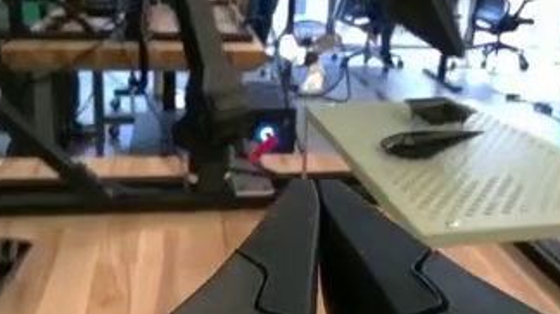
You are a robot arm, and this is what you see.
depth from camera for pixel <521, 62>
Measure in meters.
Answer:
The z-distance from the camera to pixel <521, 62> is 4.833 meters.
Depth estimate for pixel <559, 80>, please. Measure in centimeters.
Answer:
From the viewpoint of this photo, pixel <559, 80> is 462.1 centimeters away.
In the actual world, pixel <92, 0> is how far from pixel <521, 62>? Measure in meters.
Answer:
As the crow flies, pixel <92, 0> to pixel <521, 62> is 4.151 meters.
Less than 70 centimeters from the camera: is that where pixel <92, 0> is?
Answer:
no
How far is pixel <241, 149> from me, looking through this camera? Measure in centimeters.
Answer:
Pixel <241, 149> appears at a camera distance of 78.8 centimeters.
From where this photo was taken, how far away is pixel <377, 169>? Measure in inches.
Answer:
From where the picture was taken, pixel <377, 169> is about 19.9 inches away.
